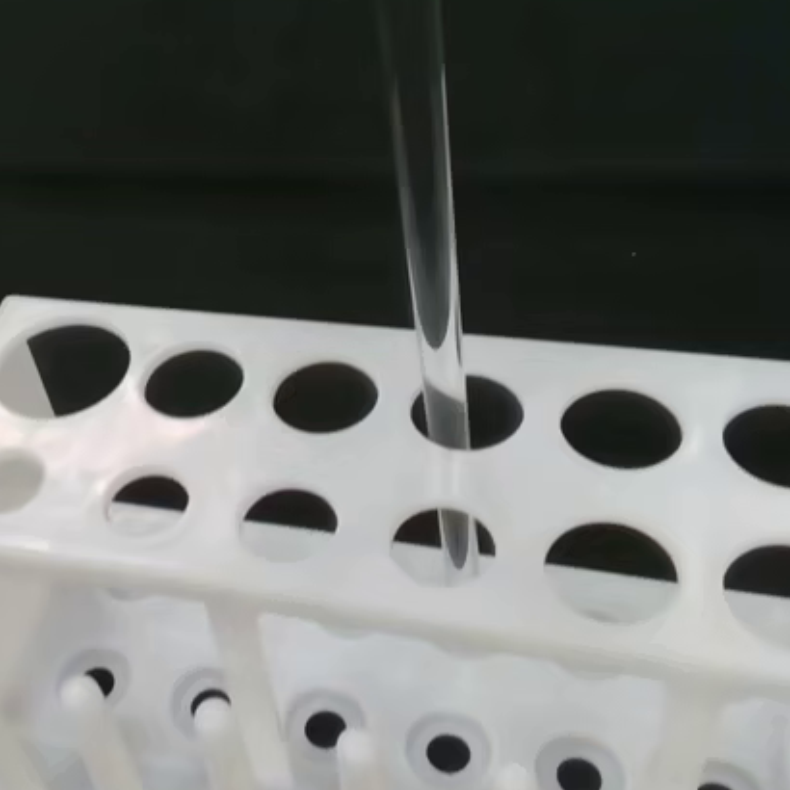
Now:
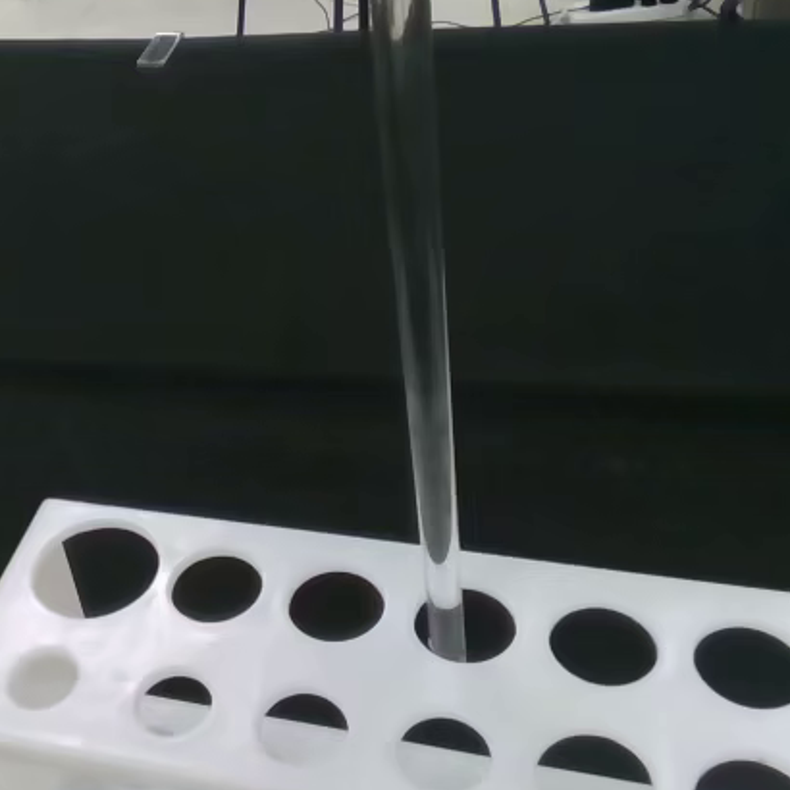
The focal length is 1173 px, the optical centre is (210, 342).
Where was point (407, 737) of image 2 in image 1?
[403, 531]
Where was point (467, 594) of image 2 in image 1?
[470, 380]
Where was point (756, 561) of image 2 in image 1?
[781, 351]
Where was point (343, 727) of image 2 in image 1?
[333, 524]
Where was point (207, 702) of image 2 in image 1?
[183, 502]
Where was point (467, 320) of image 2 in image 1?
[471, 112]
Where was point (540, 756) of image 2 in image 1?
[550, 546]
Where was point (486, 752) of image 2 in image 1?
[490, 544]
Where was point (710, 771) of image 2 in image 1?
[741, 557]
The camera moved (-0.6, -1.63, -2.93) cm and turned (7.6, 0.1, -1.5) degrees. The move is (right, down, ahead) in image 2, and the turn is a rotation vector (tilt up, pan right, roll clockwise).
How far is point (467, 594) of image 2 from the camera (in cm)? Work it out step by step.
Match in image 1: (470, 380)
Lens distortion: small
Corrected for the turn = (470, 380) rotated by (-7.6, -0.1, 1.5) degrees = (468, 544)
Shift in y = 544 - 594 = -50 px
Pixels from centre = 544 - 342 = 202 px
Depth = (focal length * move down - pixels from centre * move ahead) / shift = (1173 * (-1.63) - 202 * (-2.93)) / (-50) = (-1911.99 - (-591.86)) / (-50) = -1320.13 / (-50) = 26.4 cm
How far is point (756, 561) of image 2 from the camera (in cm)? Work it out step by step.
Match in image 1: (781, 351)
Lens distortion: small
Corrected for the turn = (781, 351) rotated by (-7.6, -0.1, 1.5) degrees = (782, 523)
Shift in y = 523 - 561 = -38 px
Pixels from centre = 523 - 342 = 181 px
Depth = (focal length * move down - pixels from centre * move ahead) / shift = (1173 * (-1.63) - 181 * (-2.93)) / (-38) = (-1911.99 - (-530.33)) / (-38) = -1381.66 / (-38) = 36.4 cm
